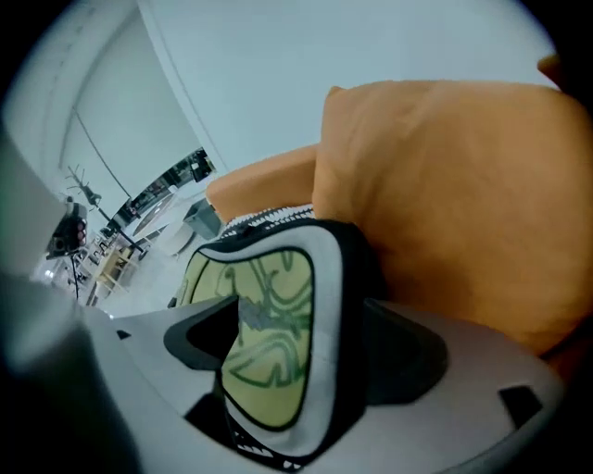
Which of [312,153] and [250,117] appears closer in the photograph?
[312,153]

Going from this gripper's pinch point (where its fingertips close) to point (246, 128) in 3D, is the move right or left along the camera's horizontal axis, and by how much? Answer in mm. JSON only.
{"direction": "left", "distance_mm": 407}

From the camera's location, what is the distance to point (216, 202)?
488 millimetres

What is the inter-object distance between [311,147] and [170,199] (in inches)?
73.61

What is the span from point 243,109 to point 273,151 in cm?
41.5

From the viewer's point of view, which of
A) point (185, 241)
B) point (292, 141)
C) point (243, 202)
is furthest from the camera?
point (292, 141)

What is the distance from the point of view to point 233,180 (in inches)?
17.57

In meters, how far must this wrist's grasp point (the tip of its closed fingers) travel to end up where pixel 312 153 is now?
0.421

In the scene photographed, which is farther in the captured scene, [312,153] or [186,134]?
[186,134]

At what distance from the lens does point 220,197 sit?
1.560 feet

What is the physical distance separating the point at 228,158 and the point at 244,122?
13.62 inches

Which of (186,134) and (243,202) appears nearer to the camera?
(243,202)

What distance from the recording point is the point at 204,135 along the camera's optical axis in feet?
2.907

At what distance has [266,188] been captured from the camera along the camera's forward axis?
45.5 cm

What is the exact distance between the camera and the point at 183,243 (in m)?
0.813

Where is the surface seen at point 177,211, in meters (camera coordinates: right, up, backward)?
(-1.204, 0.237, -1.127)

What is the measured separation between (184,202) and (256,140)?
0.967 metres

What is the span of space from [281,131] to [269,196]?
84.4cm

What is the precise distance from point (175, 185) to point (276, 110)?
4.855 ft

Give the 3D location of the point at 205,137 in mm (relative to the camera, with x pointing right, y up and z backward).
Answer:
(-779, 819, -899)

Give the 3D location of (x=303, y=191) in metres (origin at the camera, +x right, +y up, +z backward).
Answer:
(0.017, 0.151, -0.464)

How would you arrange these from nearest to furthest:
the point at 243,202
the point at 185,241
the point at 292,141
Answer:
the point at 243,202 → the point at 185,241 → the point at 292,141

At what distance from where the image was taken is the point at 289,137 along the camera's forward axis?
100.6 cm

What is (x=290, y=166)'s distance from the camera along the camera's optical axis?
1.337 ft

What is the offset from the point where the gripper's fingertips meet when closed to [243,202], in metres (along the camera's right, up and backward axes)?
(-0.198, 0.176, -0.385)

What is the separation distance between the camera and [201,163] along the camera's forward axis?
1128 mm
